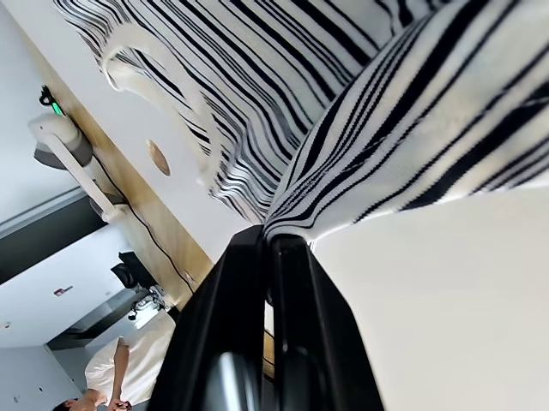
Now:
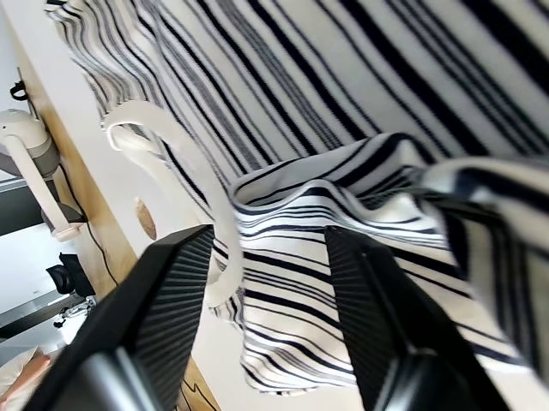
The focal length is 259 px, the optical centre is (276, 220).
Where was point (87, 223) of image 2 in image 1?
[128, 204]
